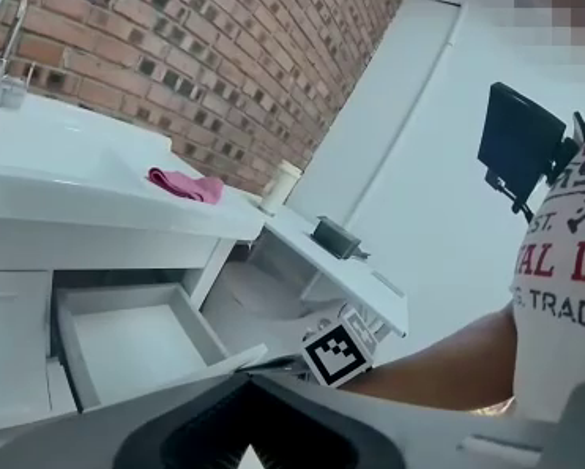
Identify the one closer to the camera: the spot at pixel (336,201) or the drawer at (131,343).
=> The drawer at (131,343).
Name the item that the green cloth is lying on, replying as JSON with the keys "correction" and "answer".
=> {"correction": "The cloth is pink, not green.", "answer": "the white counter by the sink"}
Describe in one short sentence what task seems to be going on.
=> Someone seems to be working with a hand-held gripper near an open, empty drawer, perhaps to open or close it.
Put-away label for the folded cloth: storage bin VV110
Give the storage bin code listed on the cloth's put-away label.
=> VV110
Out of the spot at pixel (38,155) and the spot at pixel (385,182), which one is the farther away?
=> The spot at pixel (385,182).
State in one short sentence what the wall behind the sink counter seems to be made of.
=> The wall seems to be made of brick.
